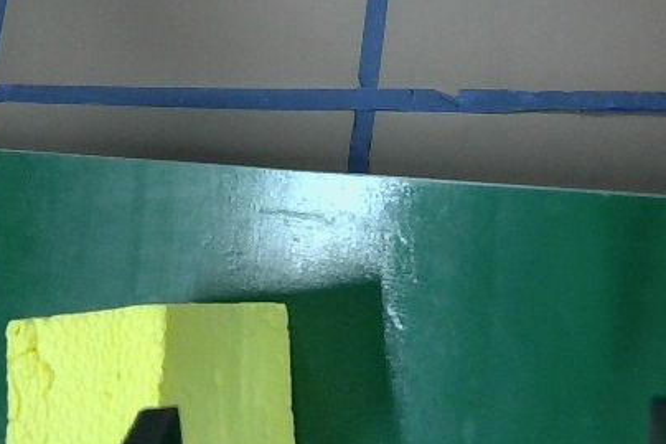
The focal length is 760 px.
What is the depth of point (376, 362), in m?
0.237
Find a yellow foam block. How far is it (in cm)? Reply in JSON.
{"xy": [211, 358], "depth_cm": 22.4}
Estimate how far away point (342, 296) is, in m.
0.245
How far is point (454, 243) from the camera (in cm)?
23.2
